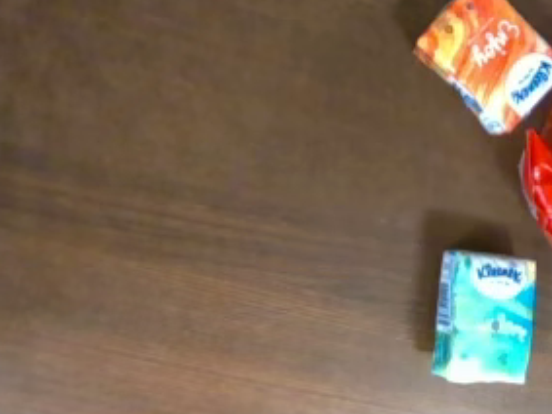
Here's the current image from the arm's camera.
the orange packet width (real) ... 7.2 centimetres
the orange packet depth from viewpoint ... 35.1 centimetres
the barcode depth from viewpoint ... 37.0 centimetres
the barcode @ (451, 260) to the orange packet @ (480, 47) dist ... 12.1 centimetres
